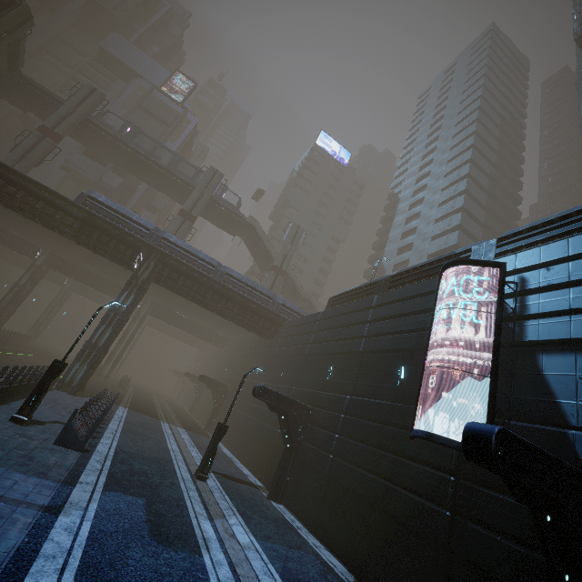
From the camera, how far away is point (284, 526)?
12.0 metres

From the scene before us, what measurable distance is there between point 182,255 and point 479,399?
22731 mm

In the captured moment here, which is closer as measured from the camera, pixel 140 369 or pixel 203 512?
pixel 203 512

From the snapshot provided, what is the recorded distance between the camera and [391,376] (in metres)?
13.1

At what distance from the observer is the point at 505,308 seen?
32.7ft

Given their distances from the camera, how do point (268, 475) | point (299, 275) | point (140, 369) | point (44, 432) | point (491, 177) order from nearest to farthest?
point (44, 432) → point (268, 475) → point (491, 177) → point (299, 275) → point (140, 369)

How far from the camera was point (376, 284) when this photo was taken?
1830cm

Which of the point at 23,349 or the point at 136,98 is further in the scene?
the point at 136,98

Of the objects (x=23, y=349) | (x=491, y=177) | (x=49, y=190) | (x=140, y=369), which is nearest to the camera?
(x=49, y=190)

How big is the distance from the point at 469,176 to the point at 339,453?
41.0 m

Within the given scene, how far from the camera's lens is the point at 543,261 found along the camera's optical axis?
31.7ft

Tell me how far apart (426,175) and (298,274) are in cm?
2905

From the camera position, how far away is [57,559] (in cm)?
535

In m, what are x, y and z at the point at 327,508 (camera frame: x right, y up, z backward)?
(1.58, -9.34, -12.48)

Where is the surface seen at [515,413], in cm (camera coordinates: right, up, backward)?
(646, -353, -839)

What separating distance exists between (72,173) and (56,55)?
36.5 m

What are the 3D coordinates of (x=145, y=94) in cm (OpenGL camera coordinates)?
(-2639, 3582, -5294)

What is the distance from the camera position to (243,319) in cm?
2688

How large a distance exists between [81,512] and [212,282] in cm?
2000

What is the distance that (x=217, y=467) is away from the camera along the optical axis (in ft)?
55.9

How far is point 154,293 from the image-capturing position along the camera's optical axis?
125ft

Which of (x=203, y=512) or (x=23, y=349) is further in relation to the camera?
(x=23, y=349)

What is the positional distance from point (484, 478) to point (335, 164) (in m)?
73.7
